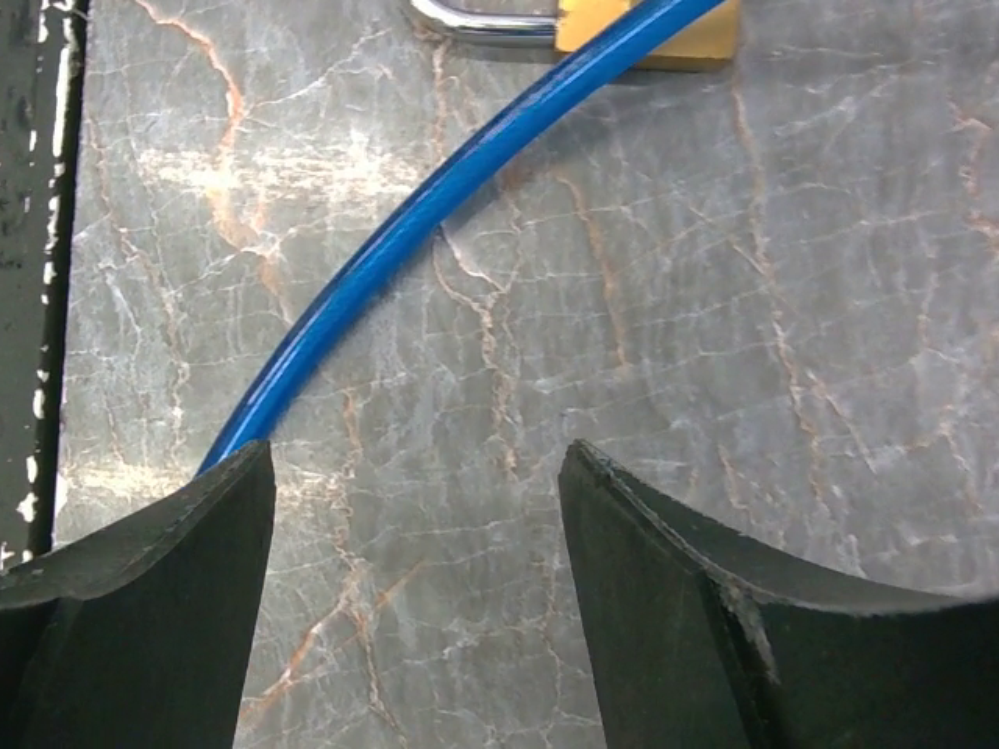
Checking alignment with the padlock: does the arm go left or right?
Options: left | right
right
How far forward, along the gripper's axis, is the padlock from the tips of the jaws?
Options: 4 inches | 2 inches | 15 inches | 8 inches
4 inches
